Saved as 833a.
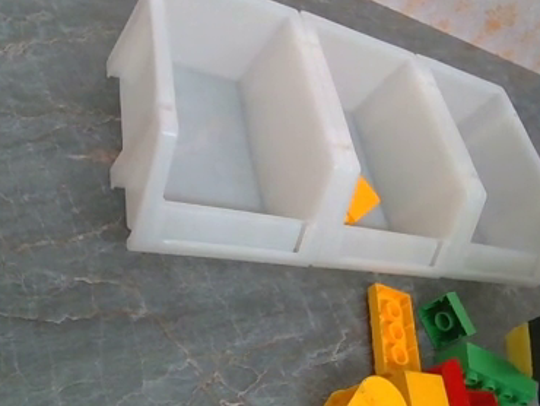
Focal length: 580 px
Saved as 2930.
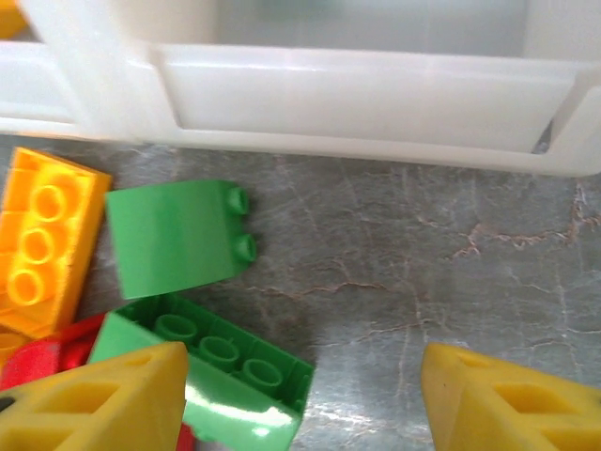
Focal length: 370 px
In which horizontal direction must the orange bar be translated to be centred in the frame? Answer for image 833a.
Left.

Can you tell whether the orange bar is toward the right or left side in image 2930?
Left.

